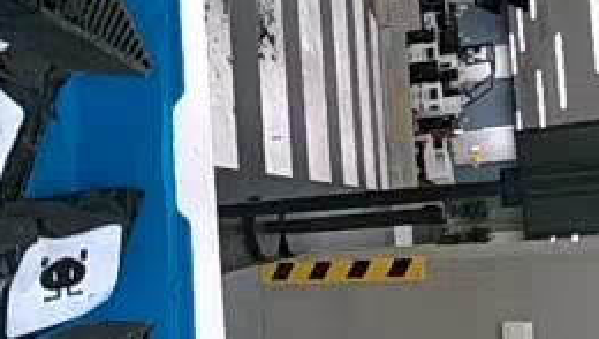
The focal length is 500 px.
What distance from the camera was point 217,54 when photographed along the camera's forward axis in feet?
7.42

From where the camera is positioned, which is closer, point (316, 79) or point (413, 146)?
point (316, 79)

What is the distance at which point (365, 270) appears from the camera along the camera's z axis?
230.4 cm

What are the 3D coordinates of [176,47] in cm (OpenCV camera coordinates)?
(-8.5, -8.4, 35.6)

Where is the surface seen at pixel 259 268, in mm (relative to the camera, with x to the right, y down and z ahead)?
(-196, 490, 2458)

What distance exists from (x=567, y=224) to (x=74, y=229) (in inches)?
59.81

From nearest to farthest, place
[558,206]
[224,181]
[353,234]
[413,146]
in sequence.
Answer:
[558,206] → [224,181] → [353,234] → [413,146]

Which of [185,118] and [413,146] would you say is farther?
[413,146]

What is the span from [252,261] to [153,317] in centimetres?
213.6

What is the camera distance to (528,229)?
1.50 m

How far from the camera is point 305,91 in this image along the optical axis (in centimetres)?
340.5

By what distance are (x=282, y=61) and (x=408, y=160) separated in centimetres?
490.9

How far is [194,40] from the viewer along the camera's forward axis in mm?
528

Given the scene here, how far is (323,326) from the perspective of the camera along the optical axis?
2.34 m

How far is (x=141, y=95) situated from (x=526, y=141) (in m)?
1.41

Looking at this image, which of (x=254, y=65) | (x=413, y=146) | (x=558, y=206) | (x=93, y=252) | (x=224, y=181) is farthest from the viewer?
(x=413, y=146)

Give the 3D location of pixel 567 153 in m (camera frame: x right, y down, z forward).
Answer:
(0.793, -0.048, 1.435)

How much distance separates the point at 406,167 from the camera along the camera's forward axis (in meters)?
7.49

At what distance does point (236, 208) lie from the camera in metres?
1.69

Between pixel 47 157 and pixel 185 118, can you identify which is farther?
pixel 185 118

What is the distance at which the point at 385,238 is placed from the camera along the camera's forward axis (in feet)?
19.71

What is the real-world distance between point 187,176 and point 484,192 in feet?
3.76

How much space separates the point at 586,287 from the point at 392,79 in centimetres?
568.9
